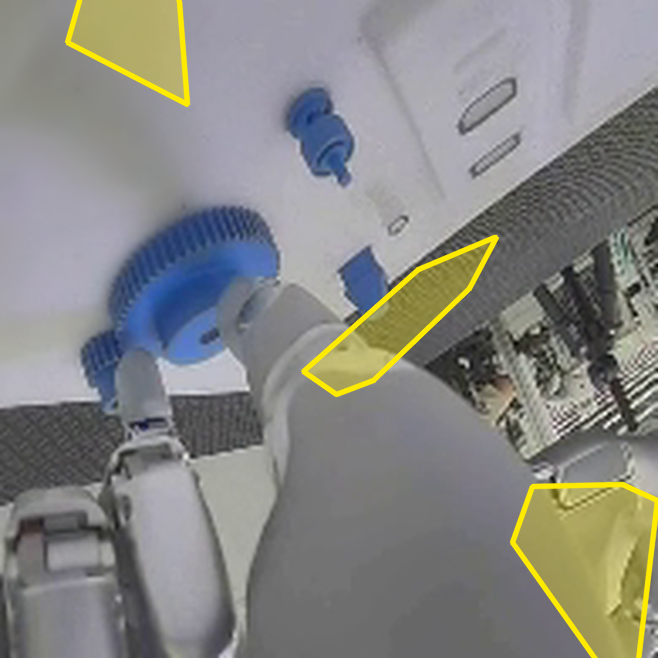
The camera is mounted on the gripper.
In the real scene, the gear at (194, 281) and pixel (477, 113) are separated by 110 millimetres, point to point.
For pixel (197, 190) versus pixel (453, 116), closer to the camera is pixel (197, 190).
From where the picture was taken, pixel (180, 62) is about 93 millimetres away.
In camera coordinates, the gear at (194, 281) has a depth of 143 millimetres.
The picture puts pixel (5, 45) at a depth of 65 millimetres.
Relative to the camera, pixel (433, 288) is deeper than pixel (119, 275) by 224 millimetres.
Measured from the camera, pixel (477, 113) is 159 millimetres away.
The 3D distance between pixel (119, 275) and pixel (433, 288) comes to 269 millimetres.
